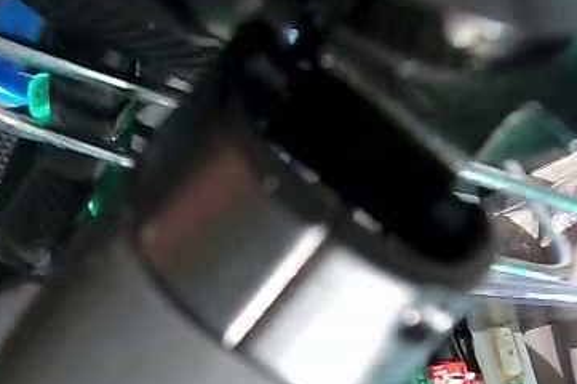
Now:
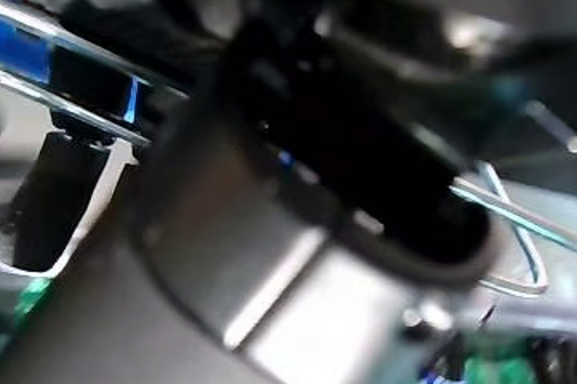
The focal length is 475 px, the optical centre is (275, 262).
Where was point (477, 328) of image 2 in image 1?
hidden
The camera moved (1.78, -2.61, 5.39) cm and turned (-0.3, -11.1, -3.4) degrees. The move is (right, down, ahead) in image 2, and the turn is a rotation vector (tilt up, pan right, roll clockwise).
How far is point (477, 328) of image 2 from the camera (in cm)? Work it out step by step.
In image 1: hidden, so can't triangulate
Depth ≈ 56.8 cm
